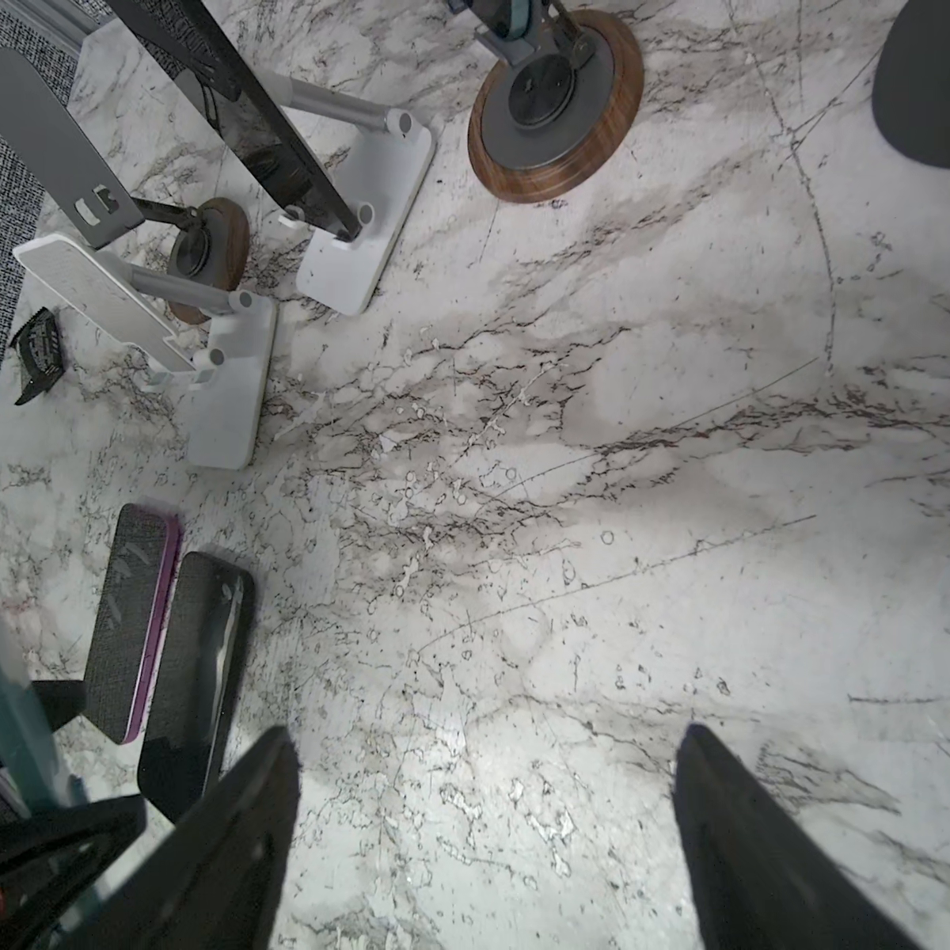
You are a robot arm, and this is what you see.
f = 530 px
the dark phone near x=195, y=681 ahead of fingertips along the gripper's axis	0.17 m
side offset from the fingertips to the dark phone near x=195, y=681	left 0.17 m
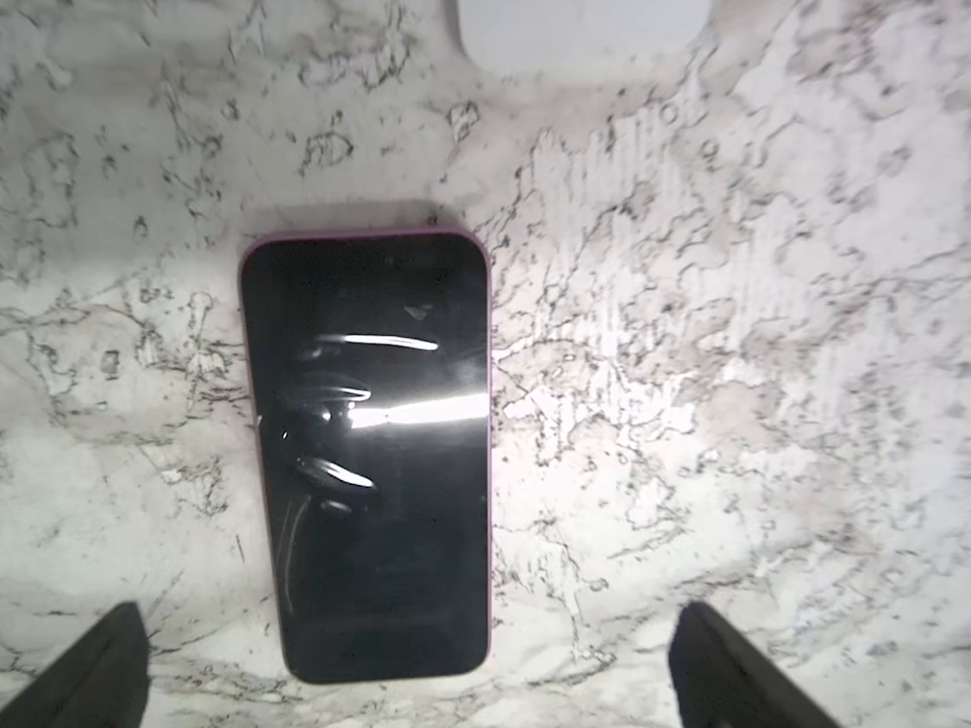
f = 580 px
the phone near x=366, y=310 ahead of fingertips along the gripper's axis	0.08 m
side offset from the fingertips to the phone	left 0.01 m
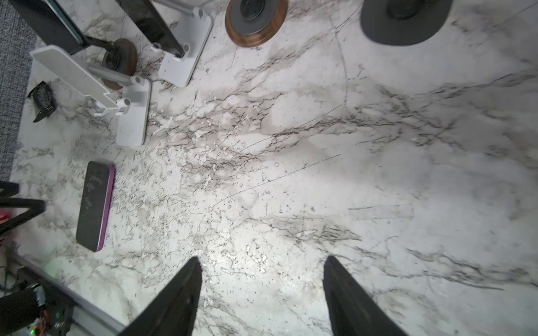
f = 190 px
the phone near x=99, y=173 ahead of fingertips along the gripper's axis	0.24 m
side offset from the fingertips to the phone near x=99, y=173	left 0.29 m
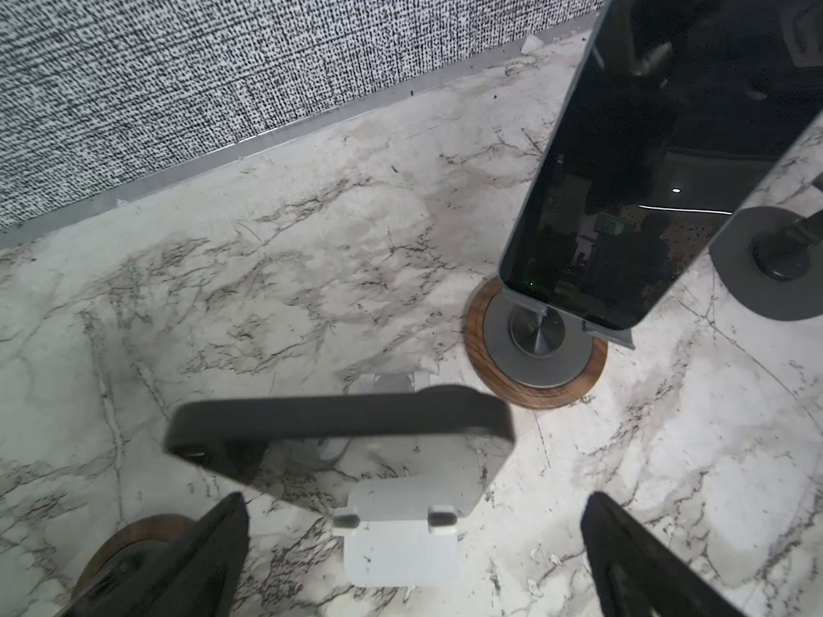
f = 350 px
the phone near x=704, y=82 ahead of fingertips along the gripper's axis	0.06 m
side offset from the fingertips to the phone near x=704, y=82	right 0.09 m
